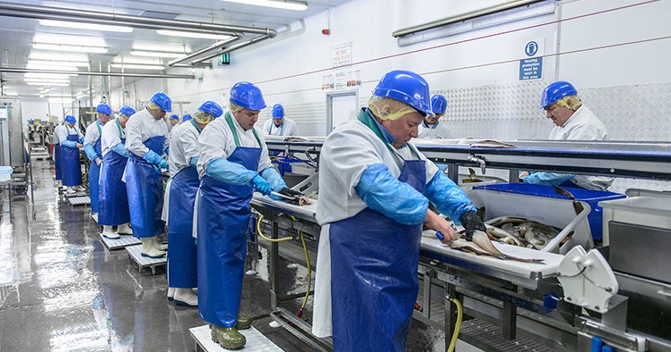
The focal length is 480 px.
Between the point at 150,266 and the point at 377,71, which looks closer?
the point at 150,266

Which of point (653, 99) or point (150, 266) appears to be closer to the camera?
point (653, 99)

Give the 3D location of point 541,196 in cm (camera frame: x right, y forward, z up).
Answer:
(100, 234, -10)

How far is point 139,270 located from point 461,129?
3924mm

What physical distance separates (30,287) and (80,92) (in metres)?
22.1

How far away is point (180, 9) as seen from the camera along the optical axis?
26.4 ft

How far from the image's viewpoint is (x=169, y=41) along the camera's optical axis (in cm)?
1076

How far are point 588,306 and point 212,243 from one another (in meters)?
2.11

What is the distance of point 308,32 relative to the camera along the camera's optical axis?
8516mm

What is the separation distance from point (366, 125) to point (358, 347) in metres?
0.86

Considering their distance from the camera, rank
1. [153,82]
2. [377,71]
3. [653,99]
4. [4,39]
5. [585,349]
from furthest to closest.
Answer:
[153,82]
[4,39]
[377,71]
[653,99]
[585,349]

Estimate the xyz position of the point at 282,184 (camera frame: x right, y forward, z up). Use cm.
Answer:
(-34, 312, -5)

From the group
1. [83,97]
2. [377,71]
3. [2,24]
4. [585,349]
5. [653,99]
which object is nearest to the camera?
[585,349]

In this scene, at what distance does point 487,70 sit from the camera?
5.39m

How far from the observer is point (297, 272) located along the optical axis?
4828 mm

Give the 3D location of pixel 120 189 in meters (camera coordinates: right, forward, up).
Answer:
(-2.57, 5.75, -0.17)

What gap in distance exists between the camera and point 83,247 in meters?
5.84

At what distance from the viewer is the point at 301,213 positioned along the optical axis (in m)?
2.62

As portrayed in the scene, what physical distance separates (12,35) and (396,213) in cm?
1113

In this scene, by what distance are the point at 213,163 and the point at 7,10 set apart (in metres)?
5.37

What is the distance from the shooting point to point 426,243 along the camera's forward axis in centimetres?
198

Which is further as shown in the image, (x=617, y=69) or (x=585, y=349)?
(x=617, y=69)

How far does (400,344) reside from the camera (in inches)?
74.5
